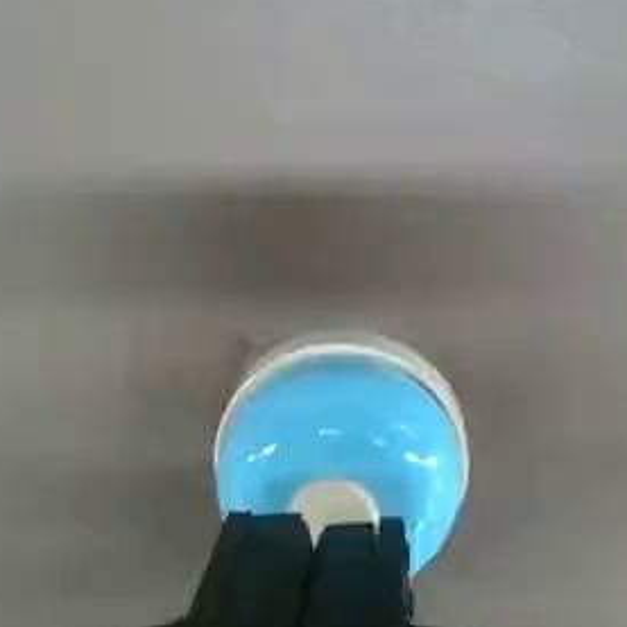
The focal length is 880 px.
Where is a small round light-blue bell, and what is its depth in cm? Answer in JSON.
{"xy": [340, 435], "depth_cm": 19.6}
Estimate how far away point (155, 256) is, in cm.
21.6
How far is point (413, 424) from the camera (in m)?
0.202
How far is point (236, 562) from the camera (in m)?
0.126
